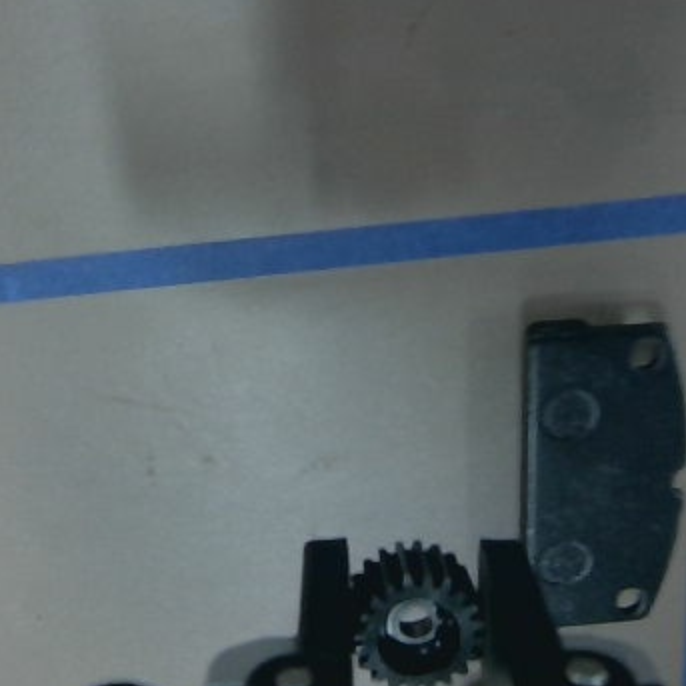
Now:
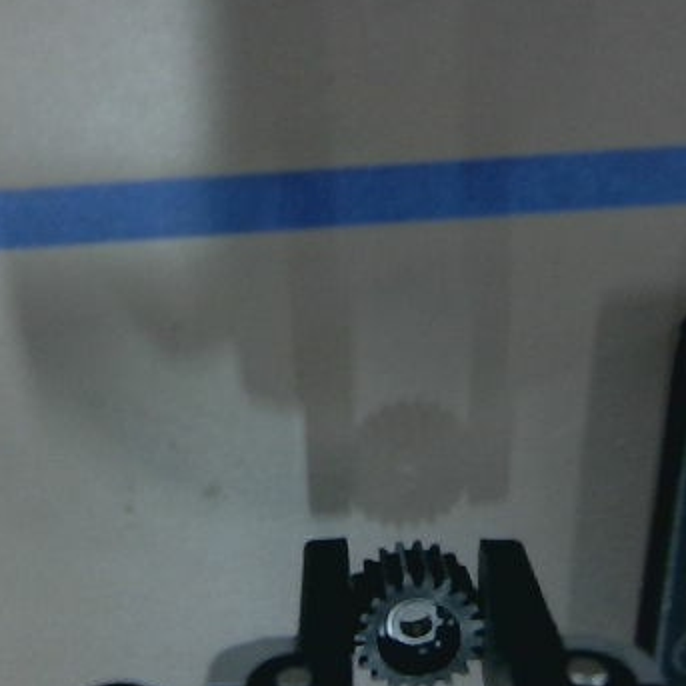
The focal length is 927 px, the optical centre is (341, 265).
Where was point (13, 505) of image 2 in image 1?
[70, 472]
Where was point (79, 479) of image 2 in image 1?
[115, 452]
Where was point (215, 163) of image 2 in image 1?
[201, 233]
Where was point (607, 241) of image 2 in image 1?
[468, 276]
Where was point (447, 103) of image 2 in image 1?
[352, 190]
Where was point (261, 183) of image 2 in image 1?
[231, 246]
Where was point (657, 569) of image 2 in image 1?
[523, 505]
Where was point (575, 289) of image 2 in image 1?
[449, 310]
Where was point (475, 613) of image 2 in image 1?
on the gripper
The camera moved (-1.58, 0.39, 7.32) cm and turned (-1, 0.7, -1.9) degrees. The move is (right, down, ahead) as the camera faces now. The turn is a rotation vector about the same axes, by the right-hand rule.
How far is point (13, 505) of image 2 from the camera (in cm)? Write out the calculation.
In image 1: (70, 472)
Lens distortion: small
Corrected for the turn = (70, 472) rotated by (1, -0.7, 1.9) degrees = (52, 447)
Shift in y = 447 - 505 = -58 px
Pixels from centre = 447 - 265 = 182 px
Depth = (focal length * move down - pixels from centre * move ahead) / shift = (927 * 0.39 - 182 * 7.32) / (-58) = (361.53 - 1332.24) / (-58) = -970.71 / (-58) = 16.7 cm
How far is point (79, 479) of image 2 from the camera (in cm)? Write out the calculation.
In image 1: (115, 452)
Lens distortion: small
Corrected for the turn = (115, 452) rotated by (1, -0.7, 1.9) degrees = (98, 428)
Shift in y = 428 - 479 = -51 px
Pixels from centre = 428 - 265 = 163 px
Depth = (focal length * move down - pixels from centre * move ahead) / shift = (927 * 0.39 - 163 * 7.32) / (-51) = (361.53 - 1193.16) / (-51) = -831.63 / (-51) = 16.3 cm
